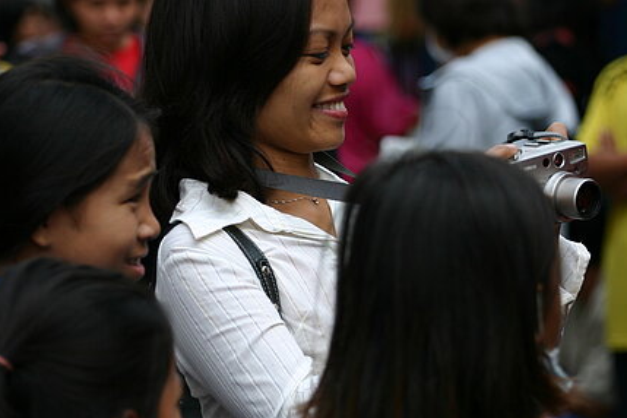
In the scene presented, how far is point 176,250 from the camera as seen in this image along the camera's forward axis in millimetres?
2294

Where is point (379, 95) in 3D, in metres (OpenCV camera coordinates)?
(0.26, -0.45, 6.01)

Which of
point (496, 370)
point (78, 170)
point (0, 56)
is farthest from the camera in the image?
point (0, 56)

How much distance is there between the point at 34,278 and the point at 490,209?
567 mm

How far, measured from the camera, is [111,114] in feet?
7.22

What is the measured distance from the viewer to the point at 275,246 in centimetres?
234

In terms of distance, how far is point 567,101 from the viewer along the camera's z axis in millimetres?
5136

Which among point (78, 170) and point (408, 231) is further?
point (78, 170)

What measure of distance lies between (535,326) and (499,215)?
14cm

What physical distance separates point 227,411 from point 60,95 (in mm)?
553

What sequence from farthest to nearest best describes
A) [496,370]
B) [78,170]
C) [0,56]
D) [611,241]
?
[0,56] → [611,241] → [78,170] → [496,370]

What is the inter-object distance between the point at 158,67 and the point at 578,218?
74 cm

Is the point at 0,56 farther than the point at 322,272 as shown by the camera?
Yes

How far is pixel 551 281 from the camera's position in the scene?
181 cm

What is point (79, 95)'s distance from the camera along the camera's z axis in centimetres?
221

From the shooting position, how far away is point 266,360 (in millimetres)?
2194

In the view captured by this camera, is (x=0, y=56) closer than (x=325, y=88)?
No

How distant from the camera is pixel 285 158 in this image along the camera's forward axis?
97.1 inches

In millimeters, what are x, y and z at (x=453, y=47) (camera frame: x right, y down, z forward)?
(476, -549, 5106)

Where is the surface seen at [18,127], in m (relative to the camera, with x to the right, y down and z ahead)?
(-0.42, -0.12, 2.15)

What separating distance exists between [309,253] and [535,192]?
24.3 inches

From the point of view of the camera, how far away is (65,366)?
1.76m

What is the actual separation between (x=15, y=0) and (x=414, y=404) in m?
5.56
